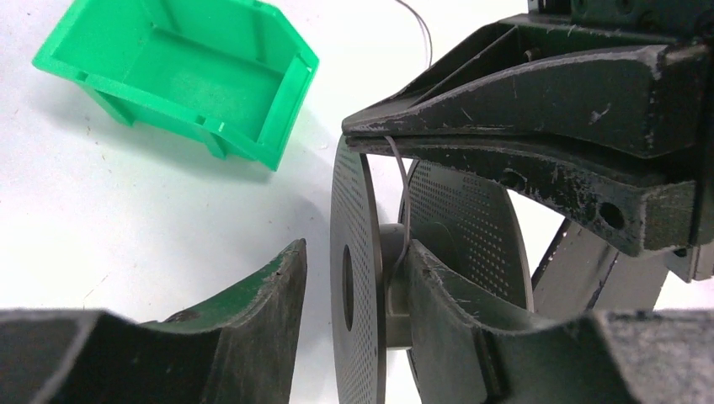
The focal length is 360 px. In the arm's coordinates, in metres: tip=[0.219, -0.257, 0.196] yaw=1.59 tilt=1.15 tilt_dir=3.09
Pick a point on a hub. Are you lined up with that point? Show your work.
Hub: pixel (395, 278)
Spot straight below the gripper: (352, 251)
Error right in the picture ≈ 0.021 m
Error up in the picture ≈ -0.010 m
Picture right, in the arm's axes = (cos(yaw), sin(yaw)) = (cos(1.59), sin(1.59)) = (-0.019, 1.000)
Picture up, in the arm's axes = (-sin(yaw), cos(yaw)) = (-1.000, -0.019)
Move = error right · picture right + error up · picture up = 0.021 · (-0.019, 1.000) + (-0.010) · (-1.000, -0.019) = (0.010, 0.021) m
Target = tip + move = (0.219, -0.257) + (0.010, 0.021) = (0.229, -0.236) m
Distance to move = √(0.010² + 0.021²) = 0.023 m
Lined up (within 0.02 m)? 0.023 ≥ 0.02, so no
